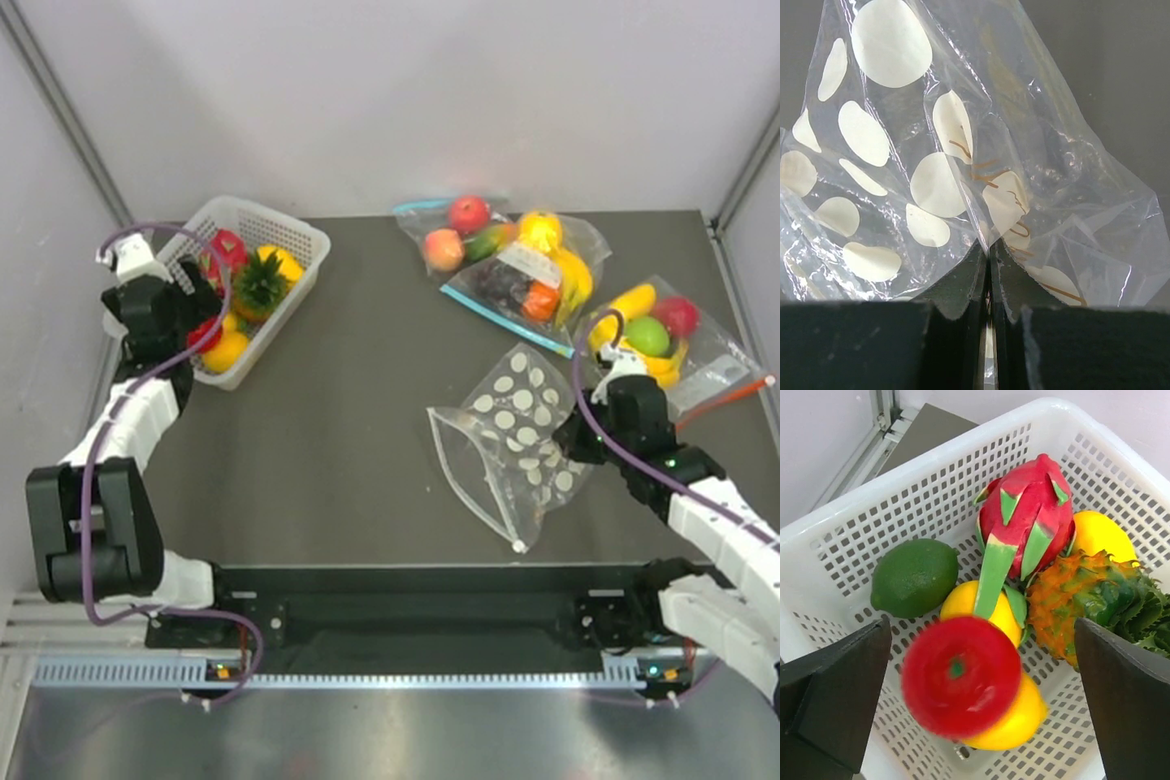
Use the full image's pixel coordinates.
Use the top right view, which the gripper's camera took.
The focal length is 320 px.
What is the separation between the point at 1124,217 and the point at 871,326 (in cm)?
17.9

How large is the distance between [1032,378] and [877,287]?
0.158 metres

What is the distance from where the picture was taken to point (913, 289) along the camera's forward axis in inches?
6.75

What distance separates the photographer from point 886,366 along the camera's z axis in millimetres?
30

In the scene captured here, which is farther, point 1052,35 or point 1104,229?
point 1052,35

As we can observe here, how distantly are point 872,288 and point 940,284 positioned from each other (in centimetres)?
10.1

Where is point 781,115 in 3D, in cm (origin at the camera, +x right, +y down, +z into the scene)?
(-18.6, -7.7, 31.8)

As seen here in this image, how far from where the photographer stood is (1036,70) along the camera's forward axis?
7.62 inches

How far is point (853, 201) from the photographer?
0.588 feet

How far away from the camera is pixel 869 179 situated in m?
0.176

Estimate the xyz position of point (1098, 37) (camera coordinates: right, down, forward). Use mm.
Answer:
(77, -98, 193)

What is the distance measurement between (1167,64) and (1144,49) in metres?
0.016

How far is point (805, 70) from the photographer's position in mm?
301

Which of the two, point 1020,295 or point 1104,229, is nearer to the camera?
point 1020,295

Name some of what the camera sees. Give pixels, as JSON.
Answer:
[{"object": "dotted bag", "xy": [892, 154]}]

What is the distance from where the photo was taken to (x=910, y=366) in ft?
0.098

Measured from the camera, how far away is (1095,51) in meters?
0.194

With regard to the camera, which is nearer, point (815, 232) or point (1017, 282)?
point (1017, 282)
